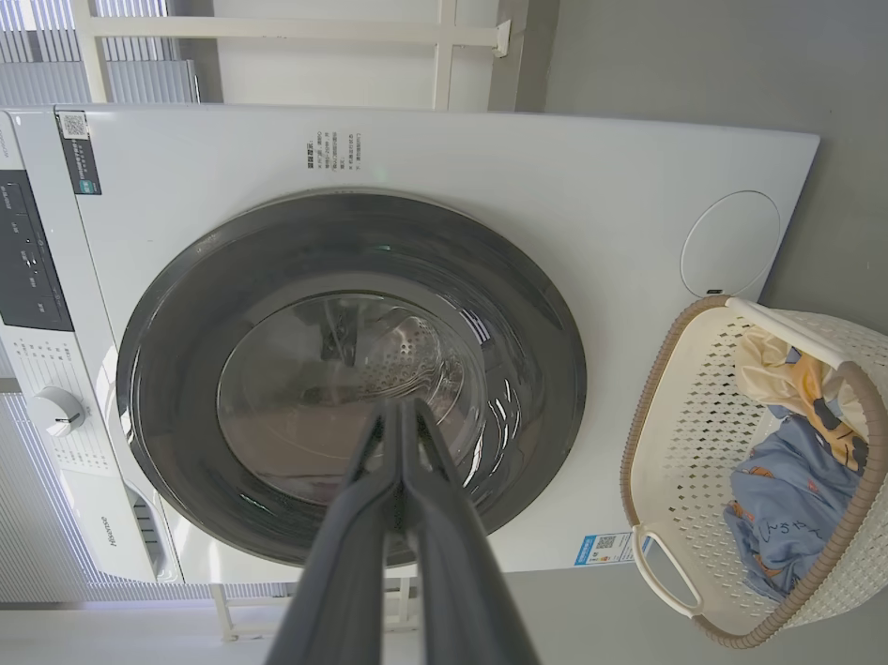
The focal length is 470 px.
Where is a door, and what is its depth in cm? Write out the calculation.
Position in the image: (180, 376)
Edges: (129, 411), (575, 329)
Apparent size = sqrt((575 - 129)**2 + (411 - 329)**2) = 453 px
Real size ~ 41.6 cm
Depth = focal length * real size / apparent size = 470 * 41.6 / 453 = 43.2 cm
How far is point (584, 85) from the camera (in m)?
0.880
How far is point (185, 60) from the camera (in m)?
0.953
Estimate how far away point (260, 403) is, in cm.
51.0
